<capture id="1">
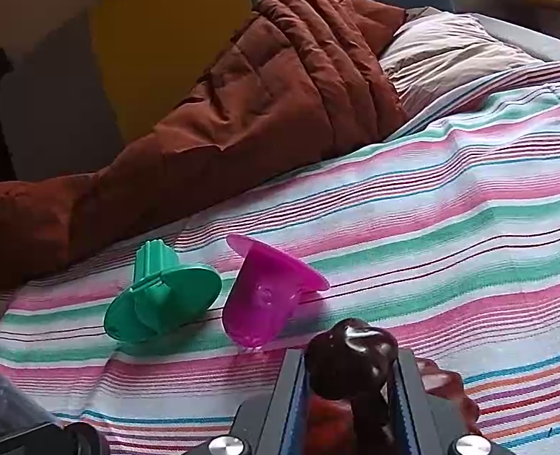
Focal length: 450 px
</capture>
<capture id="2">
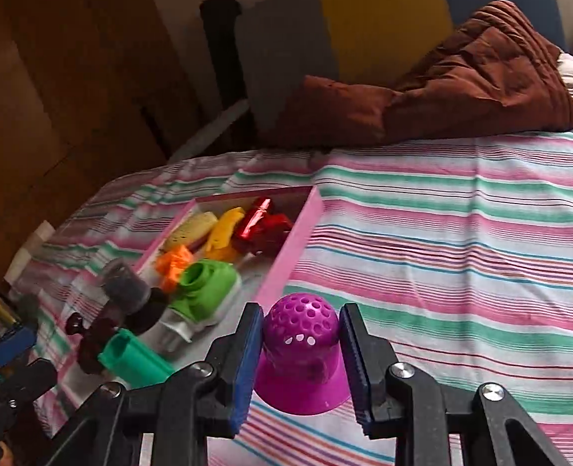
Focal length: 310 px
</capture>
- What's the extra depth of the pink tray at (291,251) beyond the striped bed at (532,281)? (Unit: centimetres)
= 9.0
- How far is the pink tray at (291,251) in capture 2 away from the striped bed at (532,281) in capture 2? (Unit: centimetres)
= 20.5
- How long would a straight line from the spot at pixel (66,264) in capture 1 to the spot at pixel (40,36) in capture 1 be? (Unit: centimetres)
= 107.3
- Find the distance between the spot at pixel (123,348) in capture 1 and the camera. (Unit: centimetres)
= 25.6
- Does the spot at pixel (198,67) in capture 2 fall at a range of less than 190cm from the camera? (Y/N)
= Y
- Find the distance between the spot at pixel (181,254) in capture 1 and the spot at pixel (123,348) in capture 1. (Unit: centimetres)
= 9.4
